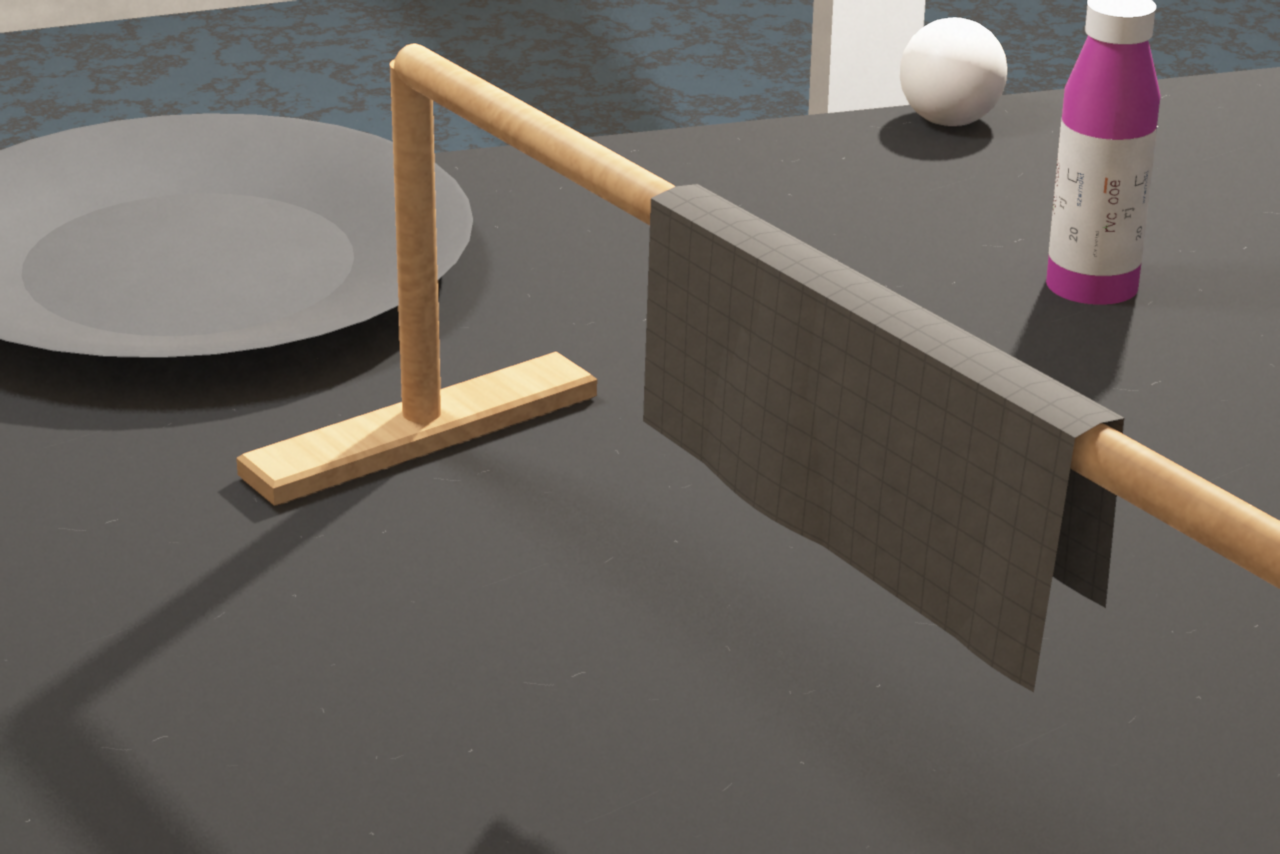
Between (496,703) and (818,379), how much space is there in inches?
7.26

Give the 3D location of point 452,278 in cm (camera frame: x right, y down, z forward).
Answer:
(-8.8, -7.0, 126.7)

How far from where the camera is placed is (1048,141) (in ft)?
4.658

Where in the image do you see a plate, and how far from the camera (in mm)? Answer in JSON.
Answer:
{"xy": [202, 234], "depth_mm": 1297}

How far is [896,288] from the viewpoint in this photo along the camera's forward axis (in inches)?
49.76

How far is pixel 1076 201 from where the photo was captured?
1.232 meters

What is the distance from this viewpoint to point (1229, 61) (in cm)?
382.4

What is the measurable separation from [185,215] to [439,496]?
296 mm

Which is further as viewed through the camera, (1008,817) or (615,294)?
(615,294)

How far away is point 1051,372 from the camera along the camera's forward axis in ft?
3.911

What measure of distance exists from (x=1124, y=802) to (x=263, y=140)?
0.633 metres

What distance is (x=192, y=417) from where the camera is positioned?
1146 millimetres

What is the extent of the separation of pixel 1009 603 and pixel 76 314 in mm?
556

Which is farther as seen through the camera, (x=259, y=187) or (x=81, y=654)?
(x=259, y=187)

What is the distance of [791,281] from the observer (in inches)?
34.29

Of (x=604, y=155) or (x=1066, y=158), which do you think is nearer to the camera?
(x=604, y=155)

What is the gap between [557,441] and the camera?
113.2cm

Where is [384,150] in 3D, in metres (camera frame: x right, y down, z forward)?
(-0.128, -0.138, 1.344)
